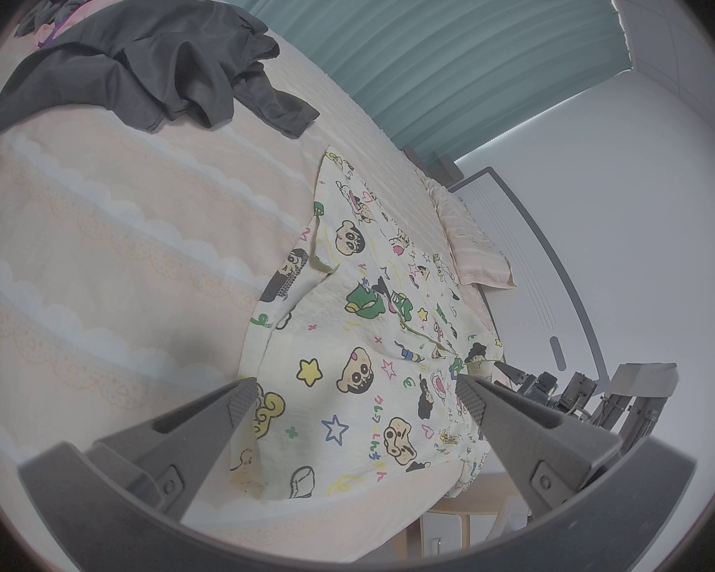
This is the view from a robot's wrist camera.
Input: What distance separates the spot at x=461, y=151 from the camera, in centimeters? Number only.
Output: 145.2
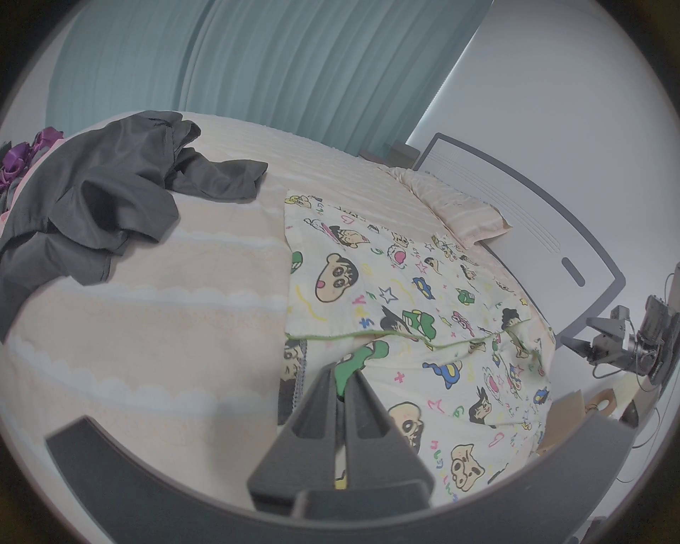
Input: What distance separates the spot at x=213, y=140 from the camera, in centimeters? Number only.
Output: 37.5
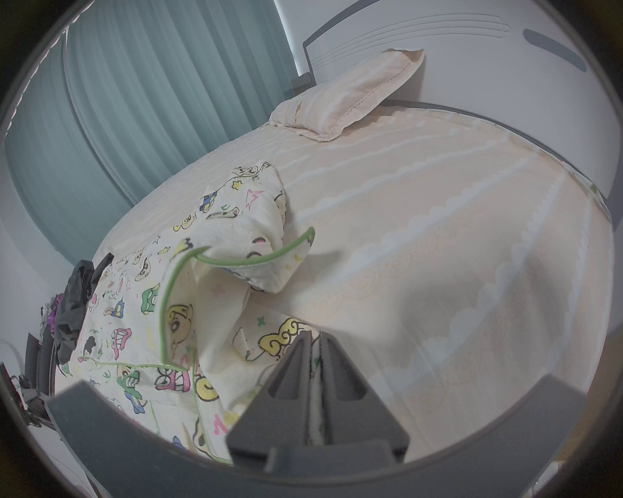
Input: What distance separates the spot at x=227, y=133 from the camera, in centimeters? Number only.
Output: 109.7
